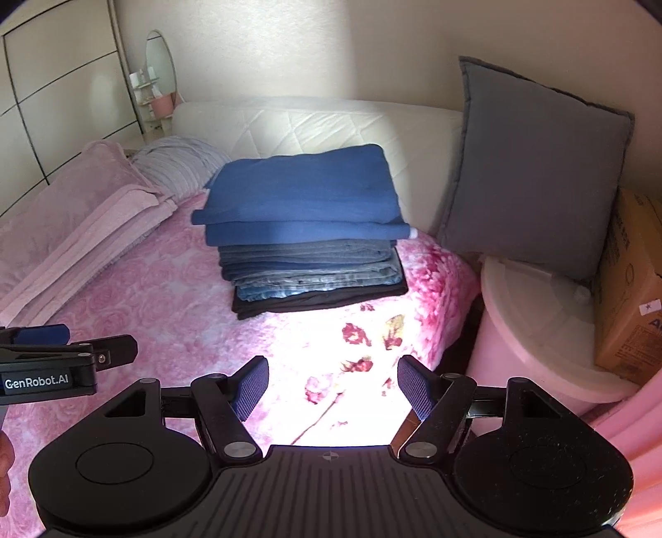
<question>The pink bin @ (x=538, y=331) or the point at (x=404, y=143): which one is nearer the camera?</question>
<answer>the pink bin @ (x=538, y=331)</answer>
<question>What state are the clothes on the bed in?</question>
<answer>Folded and stacked</answer>
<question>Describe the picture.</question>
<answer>A black gripper faces a bed with a pink floral cover, pillows and a stack of blue and dark clothes, beside a pink bin with a white lid, a grey cushion and a cardboard box.</answer>
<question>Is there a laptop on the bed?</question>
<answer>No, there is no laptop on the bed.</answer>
